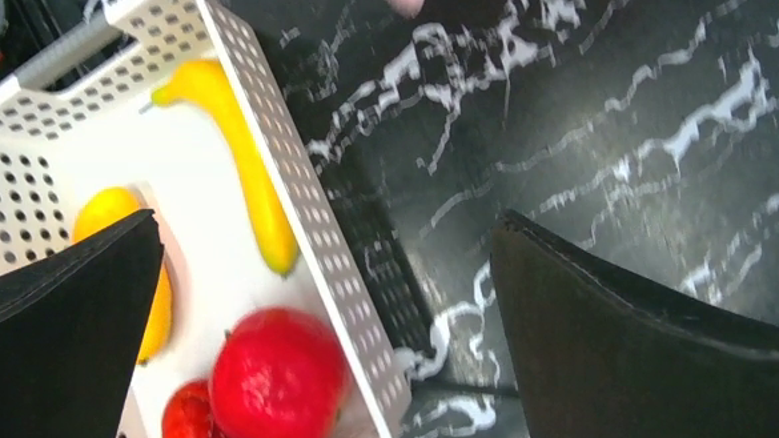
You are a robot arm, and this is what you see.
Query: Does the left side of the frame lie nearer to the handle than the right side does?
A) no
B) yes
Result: B) yes
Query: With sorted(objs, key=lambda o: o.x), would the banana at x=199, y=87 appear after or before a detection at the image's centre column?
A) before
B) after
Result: A) before
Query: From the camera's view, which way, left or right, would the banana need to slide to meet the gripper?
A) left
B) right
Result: B) right
